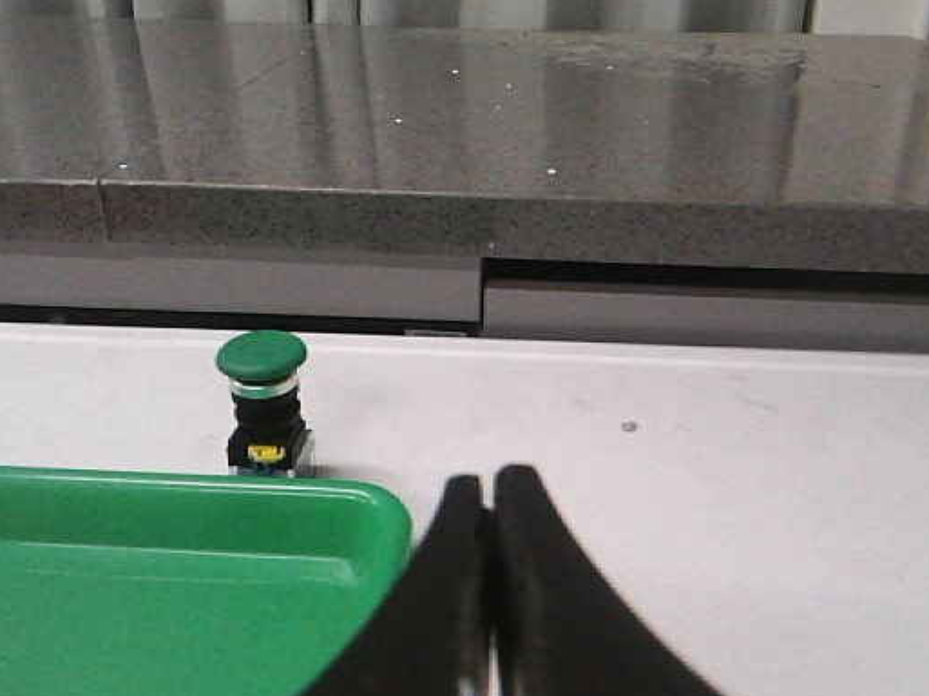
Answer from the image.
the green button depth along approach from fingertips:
25 centimetres
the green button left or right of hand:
left
